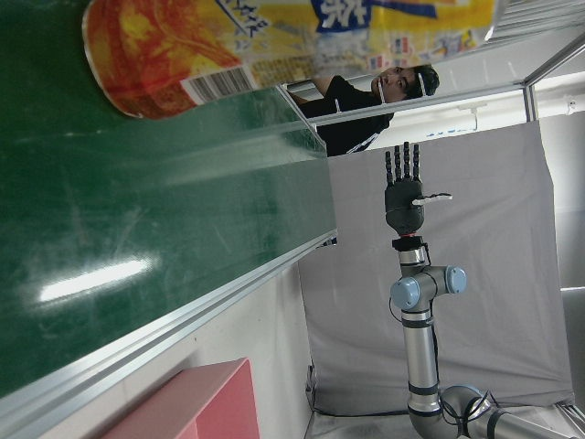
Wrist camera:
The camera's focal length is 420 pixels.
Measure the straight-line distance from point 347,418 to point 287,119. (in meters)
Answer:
1.17 meters
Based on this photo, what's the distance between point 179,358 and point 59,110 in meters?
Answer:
0.56 meters
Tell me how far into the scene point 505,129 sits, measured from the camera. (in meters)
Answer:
1.48 meters
